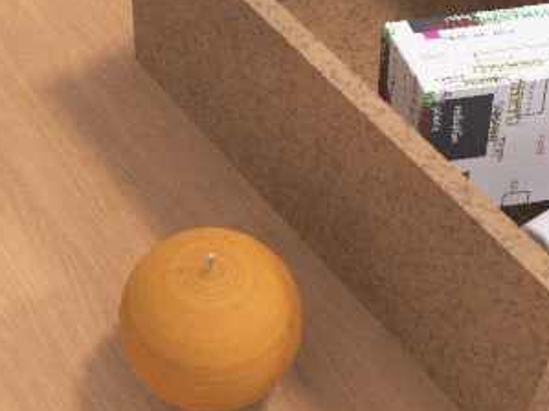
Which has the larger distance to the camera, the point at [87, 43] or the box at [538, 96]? the point at [87, 43]
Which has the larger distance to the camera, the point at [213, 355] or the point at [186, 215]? the point at [186, 215]
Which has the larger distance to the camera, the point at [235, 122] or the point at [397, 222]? the point at [235, 122]
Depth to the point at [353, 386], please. about 57.5 centimetres
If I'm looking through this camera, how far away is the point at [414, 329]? about 57.0 centimetres
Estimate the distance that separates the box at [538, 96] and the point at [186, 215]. about 18.4 centimetres
